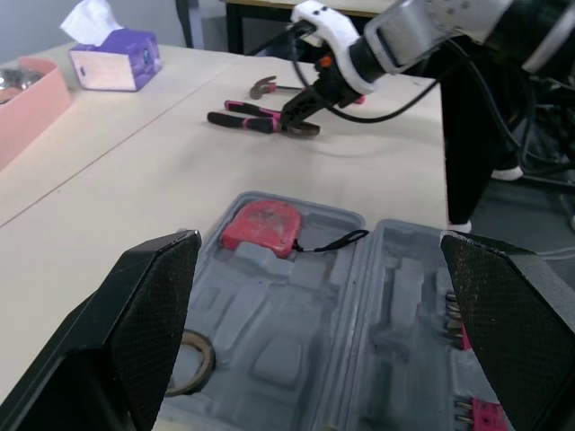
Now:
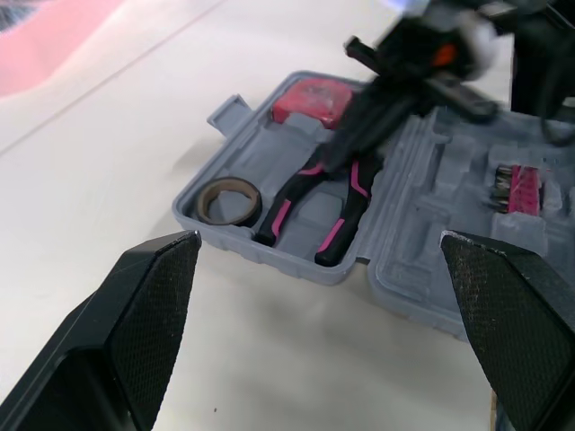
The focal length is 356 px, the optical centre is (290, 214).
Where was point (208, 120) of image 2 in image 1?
hidden
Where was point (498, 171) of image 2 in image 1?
[447, 298]
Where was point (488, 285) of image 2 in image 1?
on the gripper
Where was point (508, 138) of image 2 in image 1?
hidden
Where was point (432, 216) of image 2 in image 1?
[391, 354]
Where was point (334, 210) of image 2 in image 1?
[293, 358]
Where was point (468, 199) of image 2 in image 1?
[424, 332]
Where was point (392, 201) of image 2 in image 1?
[351, 346]
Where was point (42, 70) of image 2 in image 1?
out of view
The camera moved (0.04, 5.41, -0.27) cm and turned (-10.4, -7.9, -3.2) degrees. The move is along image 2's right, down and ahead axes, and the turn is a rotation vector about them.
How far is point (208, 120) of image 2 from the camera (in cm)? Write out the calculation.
Same point in image 1: hidden, so can't triangulate
Estimated depth ≈ 27.6 cm
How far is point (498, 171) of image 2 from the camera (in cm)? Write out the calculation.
Same point in image 1: (447, 298)
Lens distortion: small
With the camera's turn undone = (447, 298) rotated by (10.4, 7.9, 3.2) degrees = (501, 246)
Disparity in y = 246 - 171 = 75 px
Pixels from centre = 246 - 214 = 32 px
Depth = (focal length × move down - pixels from centre × move ahead) / disparity = (356 × 5.41 - 32 × (-0.27)) / 75 = (1925.96 - (-8.64)) / 75 = 1934.6 / 75 = 25.8 cm
